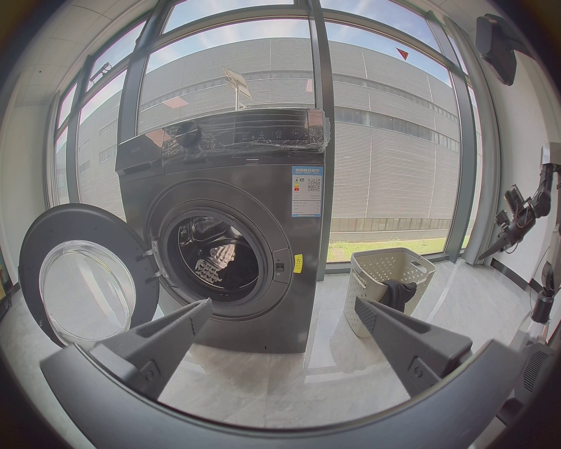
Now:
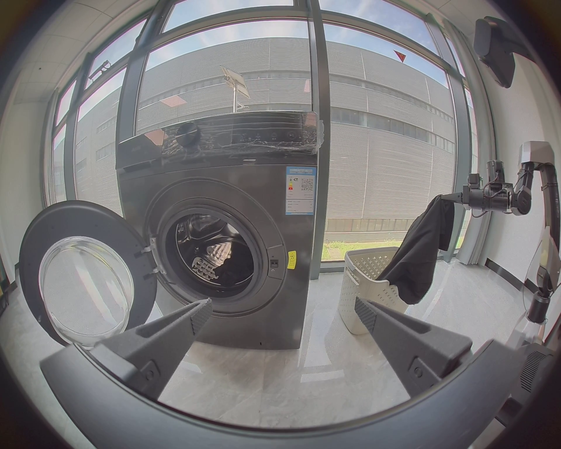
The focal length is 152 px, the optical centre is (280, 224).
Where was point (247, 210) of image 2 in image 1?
[251, 213]
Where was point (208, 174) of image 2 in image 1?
[210, 175]
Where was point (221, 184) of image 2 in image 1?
[224, 185]
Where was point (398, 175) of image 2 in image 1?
[404, 174]
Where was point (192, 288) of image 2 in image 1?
[195, 292]
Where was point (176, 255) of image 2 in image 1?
[179, 258]
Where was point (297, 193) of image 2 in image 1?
[304, 194]
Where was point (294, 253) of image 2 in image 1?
[300, 256]
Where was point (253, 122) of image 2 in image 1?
[256, 120]
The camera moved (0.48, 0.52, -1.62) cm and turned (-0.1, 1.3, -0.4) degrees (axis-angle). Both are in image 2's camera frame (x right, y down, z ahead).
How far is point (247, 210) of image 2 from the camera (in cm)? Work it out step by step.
In image 1: (251, 213)
Lens distortion: small
With the camera's turn undone = (251, 213) rotated by (0.1, -1.3, 0.4) degrees = (247, 212)
Shift in y = 212 - 210 = 2 px, too small to triangulate
Depth by eye ≈ 35.9 cm
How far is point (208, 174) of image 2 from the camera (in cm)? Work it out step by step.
In image 1: (210, 175)
Lens distortion: too large to triangulate
Depth by eye ≈ 32.4 cm
